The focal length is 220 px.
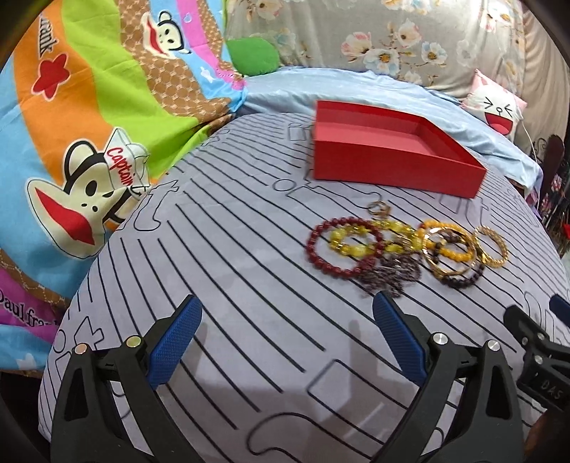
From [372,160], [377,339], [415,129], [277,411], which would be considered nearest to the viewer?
[277,411]

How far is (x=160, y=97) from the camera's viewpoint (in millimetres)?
343

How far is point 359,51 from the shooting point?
892 millimetres

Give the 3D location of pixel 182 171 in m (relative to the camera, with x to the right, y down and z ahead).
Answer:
(-0.146, -0.085, 0.279)

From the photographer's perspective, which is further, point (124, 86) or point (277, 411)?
point (124, 86)

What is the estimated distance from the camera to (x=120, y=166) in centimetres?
25.1

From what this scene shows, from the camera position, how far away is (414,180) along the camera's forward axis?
227 mm

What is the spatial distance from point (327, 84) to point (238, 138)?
513 millimetres

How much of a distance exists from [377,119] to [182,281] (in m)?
0.447

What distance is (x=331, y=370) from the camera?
0.364 feet

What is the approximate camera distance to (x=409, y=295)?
14.3cm

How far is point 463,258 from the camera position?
159mm

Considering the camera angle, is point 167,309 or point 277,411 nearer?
point 277,411

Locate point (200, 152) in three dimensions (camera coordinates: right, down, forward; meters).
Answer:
(-0.140, -0.130, 0.326)

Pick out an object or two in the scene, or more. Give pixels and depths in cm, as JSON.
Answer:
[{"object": "red box", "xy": [392, 156], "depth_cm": 21.1}]

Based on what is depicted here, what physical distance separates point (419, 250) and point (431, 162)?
115 millimetres

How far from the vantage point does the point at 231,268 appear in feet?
0.549

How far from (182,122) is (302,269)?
368 mm
